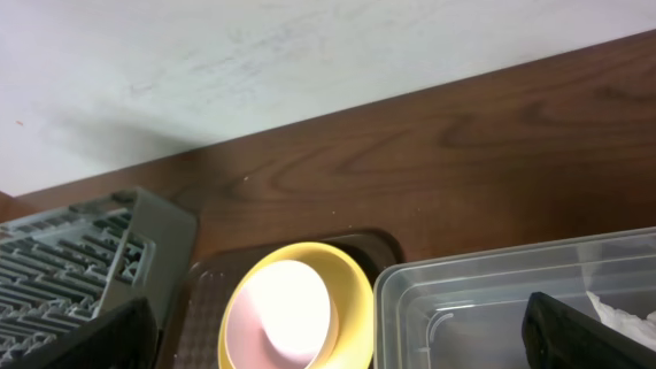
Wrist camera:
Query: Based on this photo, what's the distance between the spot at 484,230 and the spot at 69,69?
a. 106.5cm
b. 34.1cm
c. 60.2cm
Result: c. 60.2cm
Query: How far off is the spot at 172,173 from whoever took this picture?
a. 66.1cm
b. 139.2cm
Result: a. 66.1cm
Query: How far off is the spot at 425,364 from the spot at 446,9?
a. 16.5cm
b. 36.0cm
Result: b. 36.0cm
